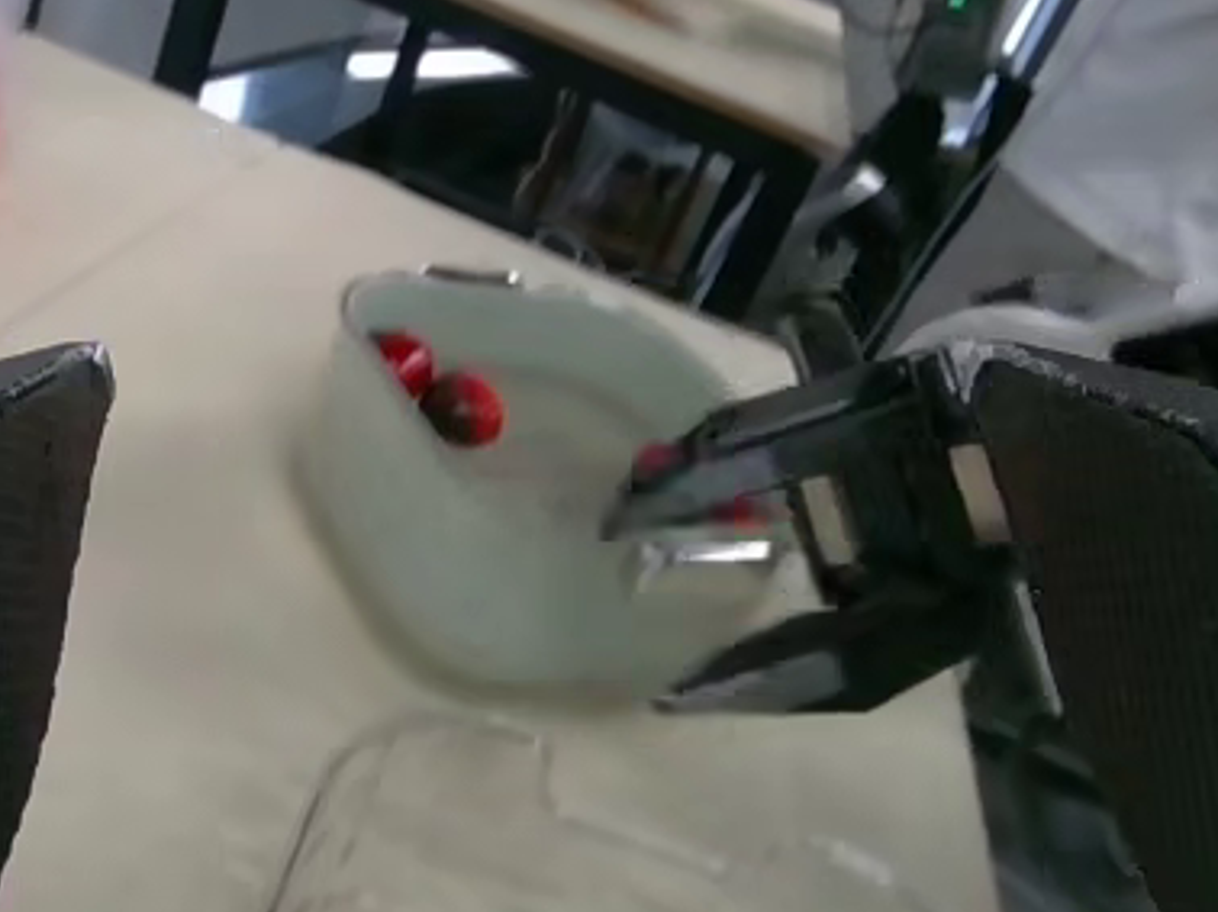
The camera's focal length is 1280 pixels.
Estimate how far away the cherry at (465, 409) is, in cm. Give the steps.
True size ≈ 2.9 cm
Edges: (437, 381), (496, 440)
Size in the image = sqrt((496 - 437)^2 + (440 - 381)^2) = 83 px
Distance = focal length * true size / size in the image = 1280 * 2.9 / 83 = 44.7 cm
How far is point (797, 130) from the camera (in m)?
1.28
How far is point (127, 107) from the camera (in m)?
0.75
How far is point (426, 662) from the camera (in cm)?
40.0
